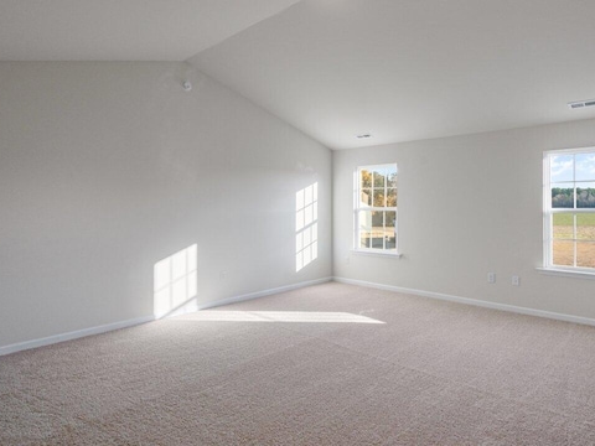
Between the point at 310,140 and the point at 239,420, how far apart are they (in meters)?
4.80

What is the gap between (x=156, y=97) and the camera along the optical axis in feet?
15.6

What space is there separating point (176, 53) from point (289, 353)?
3.36m

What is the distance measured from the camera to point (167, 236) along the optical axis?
488 cm

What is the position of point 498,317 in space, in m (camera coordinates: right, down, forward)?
(2.33, 1.10, 4.63)

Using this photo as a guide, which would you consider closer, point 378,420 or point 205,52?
point 378,420

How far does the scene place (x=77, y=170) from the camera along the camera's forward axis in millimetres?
4163

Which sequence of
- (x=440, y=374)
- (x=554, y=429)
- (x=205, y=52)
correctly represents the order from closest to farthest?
(x=554, y=429) → (x=440, y=374) → (x=205, y=52)

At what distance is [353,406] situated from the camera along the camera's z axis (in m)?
2.64

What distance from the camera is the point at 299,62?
174 inches

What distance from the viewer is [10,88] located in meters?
3.77

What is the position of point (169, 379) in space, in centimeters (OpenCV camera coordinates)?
(-96, 119, 315)

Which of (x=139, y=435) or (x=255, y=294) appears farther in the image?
(x=255, y=294)

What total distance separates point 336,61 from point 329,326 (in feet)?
9.20

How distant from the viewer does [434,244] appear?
564 centimetres

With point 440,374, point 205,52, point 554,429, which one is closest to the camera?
point 554,429

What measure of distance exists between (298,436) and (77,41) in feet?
11.7

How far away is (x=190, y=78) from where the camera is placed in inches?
199

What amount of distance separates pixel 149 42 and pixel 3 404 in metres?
3.19

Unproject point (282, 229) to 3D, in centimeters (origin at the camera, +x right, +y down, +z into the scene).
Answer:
(-22, 10, 616)

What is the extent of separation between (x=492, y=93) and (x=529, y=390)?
9.52ft

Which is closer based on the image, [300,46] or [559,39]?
[559,39]

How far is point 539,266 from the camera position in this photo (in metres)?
4.64
